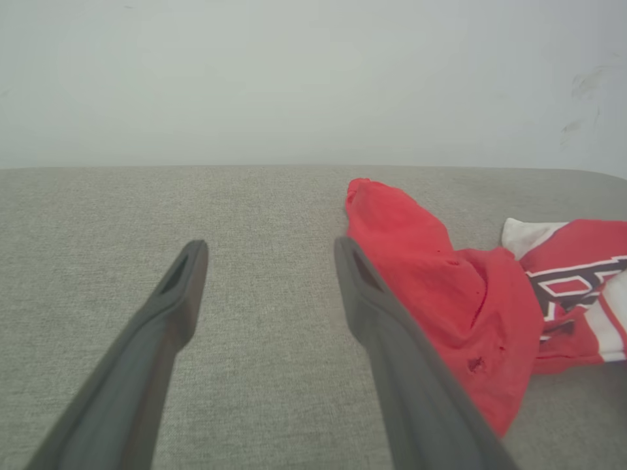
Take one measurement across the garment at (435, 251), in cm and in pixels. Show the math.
Real size: about 15.3 cm
Opposite edges: (385, 184), (529, 377)
Size in pixels = sqrt((529 - 385)^2 + (377 - 184)^2) = 241 px
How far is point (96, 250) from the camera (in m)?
0.254
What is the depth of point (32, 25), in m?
0.434
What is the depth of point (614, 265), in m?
0.172
